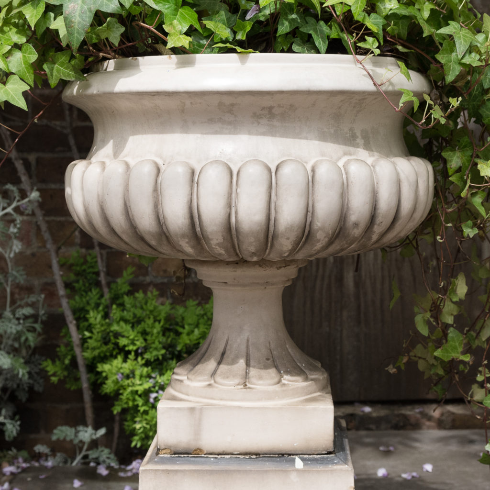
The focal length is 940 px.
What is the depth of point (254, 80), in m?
1.36
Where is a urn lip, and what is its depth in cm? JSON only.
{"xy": [245, 76], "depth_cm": 136.4}
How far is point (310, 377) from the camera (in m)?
1.60
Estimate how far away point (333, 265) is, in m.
2.33
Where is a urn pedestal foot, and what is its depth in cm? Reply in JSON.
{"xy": [246, 373], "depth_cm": 157.2}
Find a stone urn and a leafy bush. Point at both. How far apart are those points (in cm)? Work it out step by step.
Stone urn: pixel (245, 216), depth ≈ 137.1 cm
Leafy bush: pixel (127, 344), depth ≈ 209.0 cm
Difference in the image plane ≈ 37.0 cm
Depth difference = 209.0 − 137.1 = 71.9 cm
Straight-line distance = √(difference in the image plane² + depth difference²) = √(37.0² + 71.9²) = 80.9 cm
